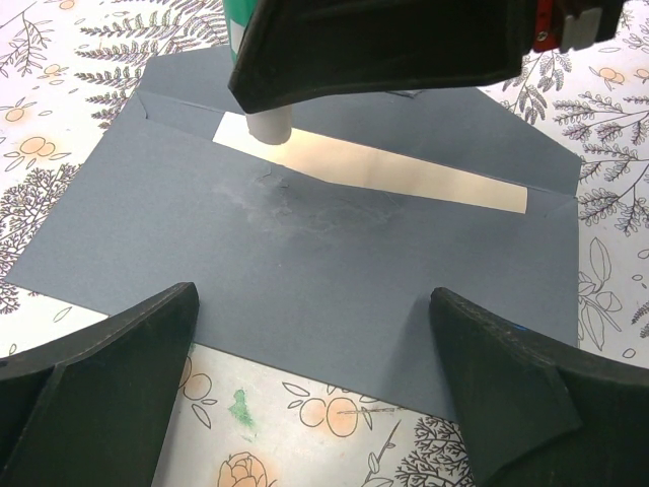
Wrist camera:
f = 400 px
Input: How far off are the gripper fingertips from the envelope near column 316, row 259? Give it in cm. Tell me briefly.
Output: It measures 1.8 cm.
